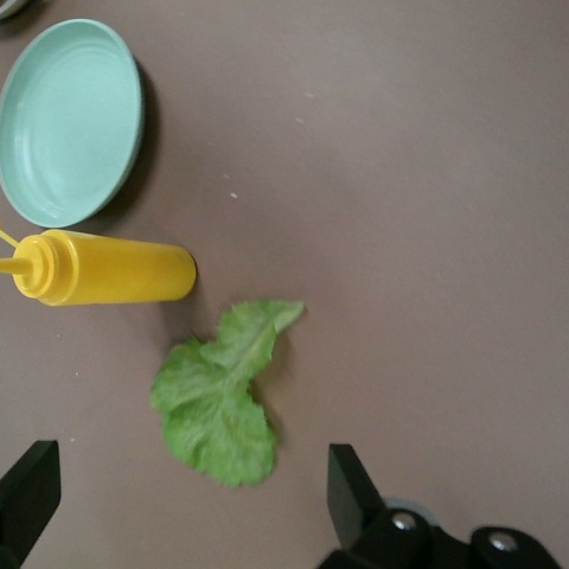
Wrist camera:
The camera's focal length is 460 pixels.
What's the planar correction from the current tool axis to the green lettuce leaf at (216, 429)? 0.003 meters right / 0.080 meters down.
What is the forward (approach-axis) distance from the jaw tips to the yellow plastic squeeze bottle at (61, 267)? 0.112 meters forward.
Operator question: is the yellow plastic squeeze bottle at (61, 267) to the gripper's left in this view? Yes
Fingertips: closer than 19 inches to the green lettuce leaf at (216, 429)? Yes
